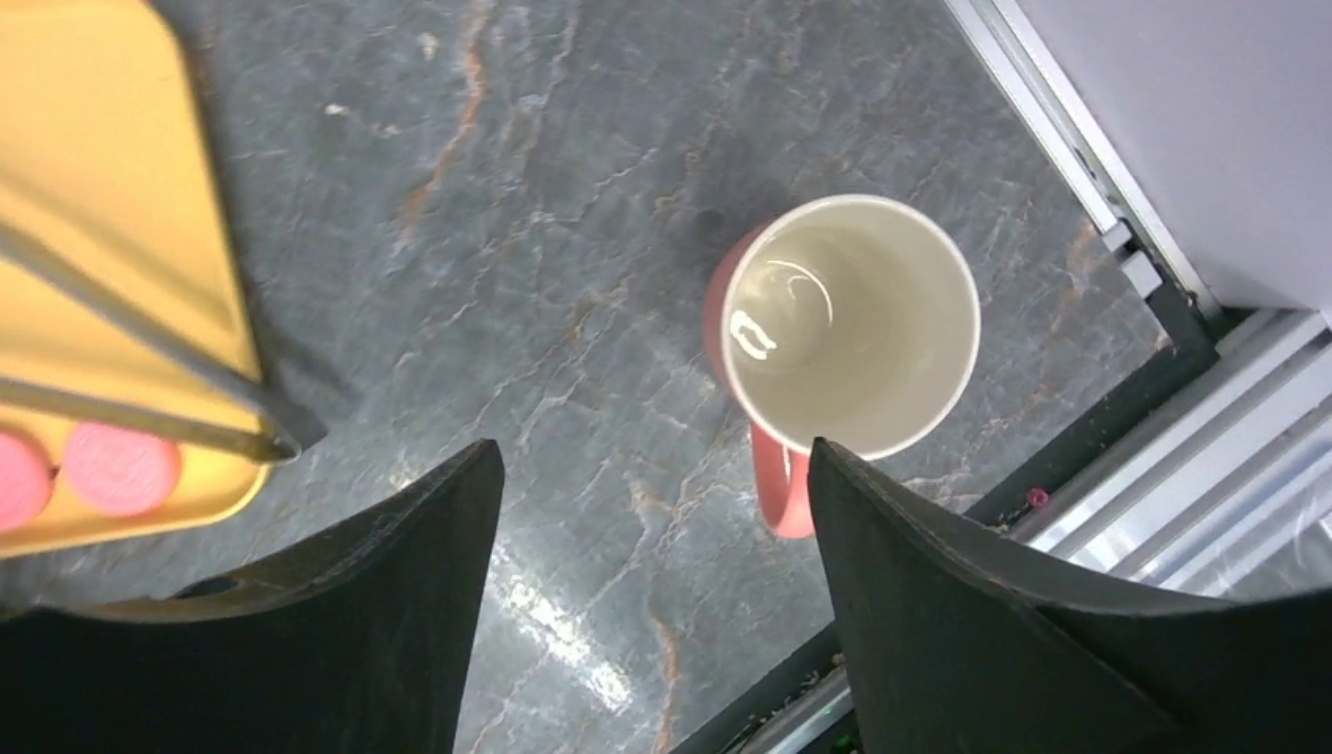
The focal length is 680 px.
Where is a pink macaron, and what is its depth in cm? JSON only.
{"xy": [123, 464], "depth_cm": 28.6}
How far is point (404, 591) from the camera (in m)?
0.096
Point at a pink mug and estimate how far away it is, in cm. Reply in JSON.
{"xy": [839, 305], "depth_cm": 29.7}
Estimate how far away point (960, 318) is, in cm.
21.3
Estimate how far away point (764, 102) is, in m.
0.295
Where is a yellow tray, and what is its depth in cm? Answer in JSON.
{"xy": [109, 195], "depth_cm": 27.7}
